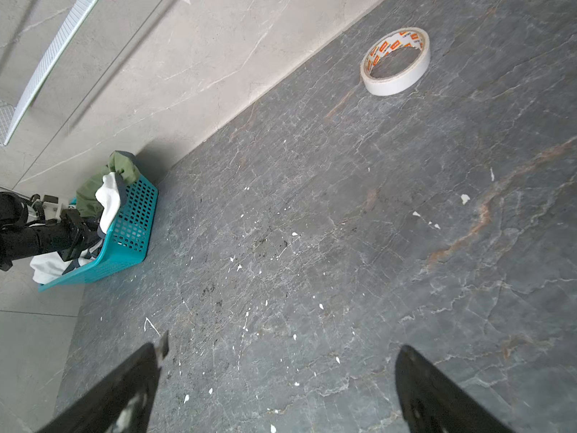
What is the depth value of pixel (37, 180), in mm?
655
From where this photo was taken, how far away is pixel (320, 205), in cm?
35.8
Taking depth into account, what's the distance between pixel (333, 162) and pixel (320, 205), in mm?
67
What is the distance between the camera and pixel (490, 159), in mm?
268
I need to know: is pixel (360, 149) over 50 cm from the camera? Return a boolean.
False
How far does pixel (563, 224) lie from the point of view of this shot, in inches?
8.7
